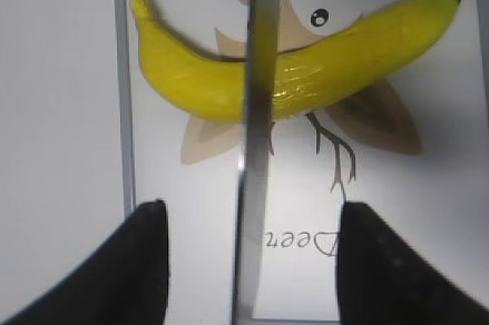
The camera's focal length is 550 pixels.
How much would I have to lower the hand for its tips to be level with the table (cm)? About 20.6 cm
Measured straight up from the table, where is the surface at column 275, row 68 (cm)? About 3.8 cm
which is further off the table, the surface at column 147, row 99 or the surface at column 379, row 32 The surface at column 379, row 32
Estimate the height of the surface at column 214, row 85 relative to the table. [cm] About 3.9 cm
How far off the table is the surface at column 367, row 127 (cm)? About 0.0 cm
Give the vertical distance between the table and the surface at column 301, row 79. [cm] About 4.0 cm
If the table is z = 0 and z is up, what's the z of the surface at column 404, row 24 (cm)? About 3.8 cm
